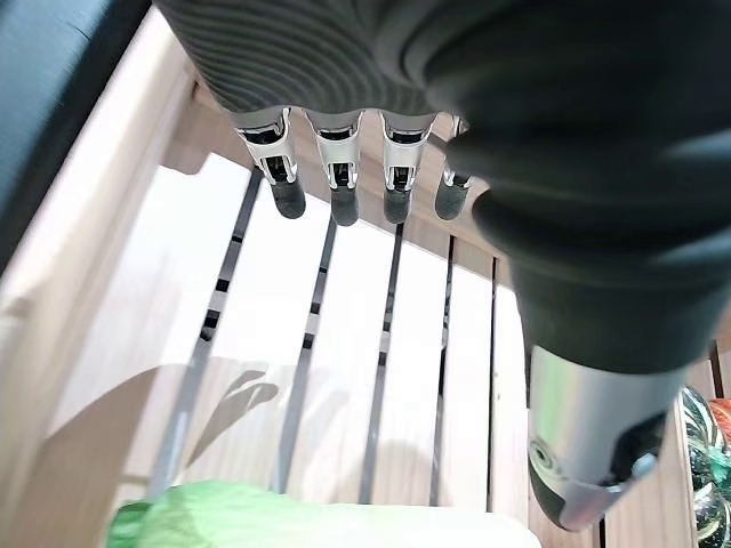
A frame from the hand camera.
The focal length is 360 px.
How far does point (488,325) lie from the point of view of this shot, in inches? The depth is 18.2 inches.
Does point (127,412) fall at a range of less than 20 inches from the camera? Yes
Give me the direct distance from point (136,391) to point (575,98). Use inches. They're about 11.3 inches apart.
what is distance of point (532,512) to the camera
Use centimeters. The depth is 41.1 centimeters.
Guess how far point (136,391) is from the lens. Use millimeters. Looks like 245 millimeters.
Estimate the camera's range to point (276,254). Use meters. Roughly 0.320 meters.
